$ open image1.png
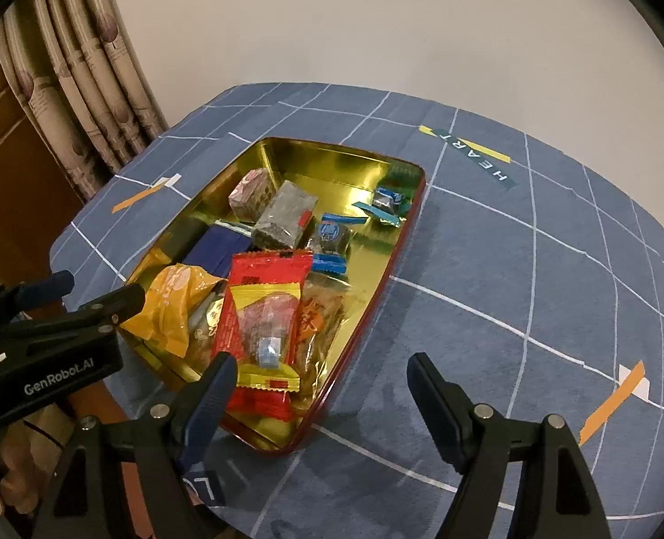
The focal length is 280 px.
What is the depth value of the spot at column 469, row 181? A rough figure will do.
273 mm

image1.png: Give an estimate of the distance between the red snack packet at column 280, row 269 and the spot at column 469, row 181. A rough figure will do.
234 mm

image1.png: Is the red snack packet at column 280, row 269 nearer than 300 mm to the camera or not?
Yes

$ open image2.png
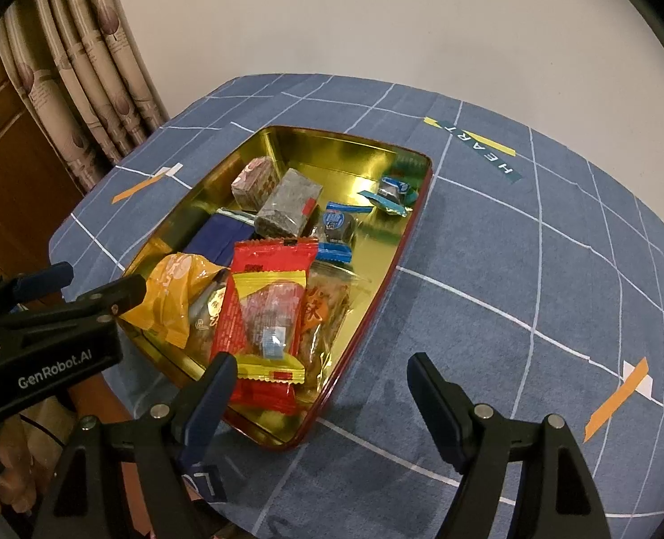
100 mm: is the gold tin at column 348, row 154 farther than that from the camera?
Yes

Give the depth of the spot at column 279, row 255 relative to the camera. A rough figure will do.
179 mm

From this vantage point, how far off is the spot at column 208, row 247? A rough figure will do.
213 mm

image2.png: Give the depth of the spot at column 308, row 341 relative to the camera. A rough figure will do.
159 mm

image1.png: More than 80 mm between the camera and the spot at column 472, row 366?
Yes

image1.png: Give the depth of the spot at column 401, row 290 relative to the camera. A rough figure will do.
206 mm

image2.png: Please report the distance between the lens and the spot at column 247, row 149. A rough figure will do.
246 mm

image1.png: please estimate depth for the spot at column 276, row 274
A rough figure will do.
180 mm

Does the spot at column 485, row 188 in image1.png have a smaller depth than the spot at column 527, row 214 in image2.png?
No

